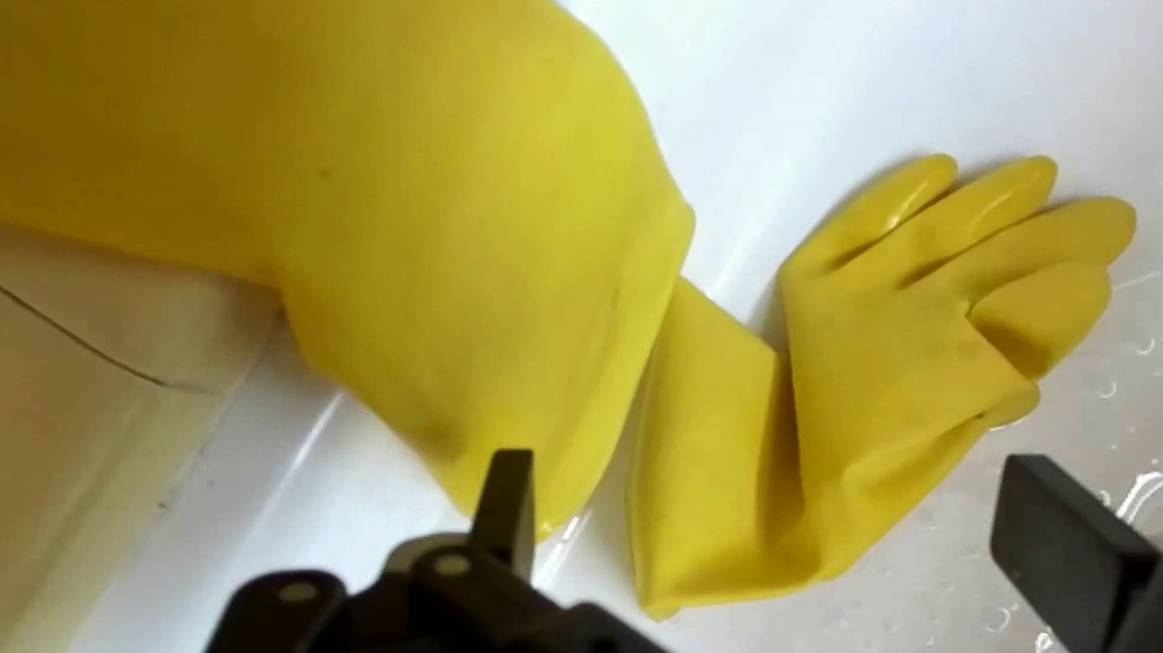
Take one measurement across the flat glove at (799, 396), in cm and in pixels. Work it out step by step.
Physical size ~ 21.2 cm
Edges: (631, 543), (1056, 173)
Apparent size = sqrt((1056 - 631)**2 + (543 - 173)**2) = 563 px
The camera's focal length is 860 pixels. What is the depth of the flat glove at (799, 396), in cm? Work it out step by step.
Distance = focal length * physical size / apparent size = 860 * 21.2 / 563 = 32.4 cm
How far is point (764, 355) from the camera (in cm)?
31.9
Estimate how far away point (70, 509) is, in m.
0.16
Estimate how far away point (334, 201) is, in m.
0.16
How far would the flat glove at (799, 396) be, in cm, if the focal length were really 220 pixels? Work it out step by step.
Distance = focal length * physical size / apparent size = 220 * 21.2 / 563 = 8.3 cm
